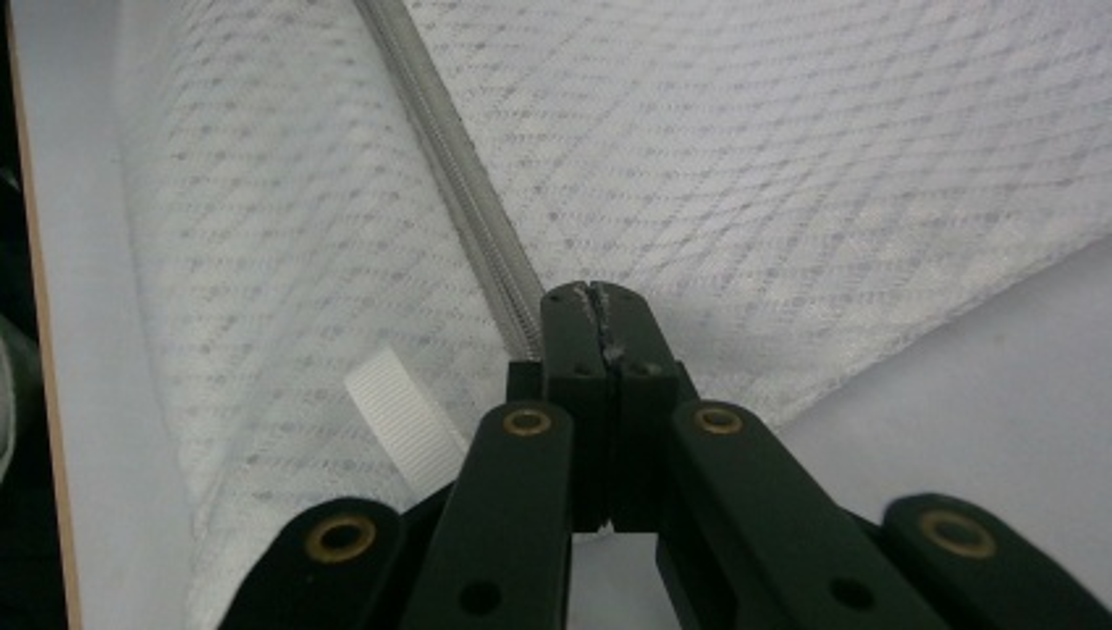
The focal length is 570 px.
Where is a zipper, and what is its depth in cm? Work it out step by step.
Pixel: (447, 145)
Edges: (439, 183), (482, 164)
Apparent size = √((482 - 439)² + (183 - 164)²) = 47 px
Physical size ≈ 1.1 cm
Distance from the camera = focal length × physical size / apparent size = 570 × 1.1 / 47 = 13.3 cm
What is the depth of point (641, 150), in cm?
13.0
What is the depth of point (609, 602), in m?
0.096
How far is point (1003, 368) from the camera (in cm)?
9.4
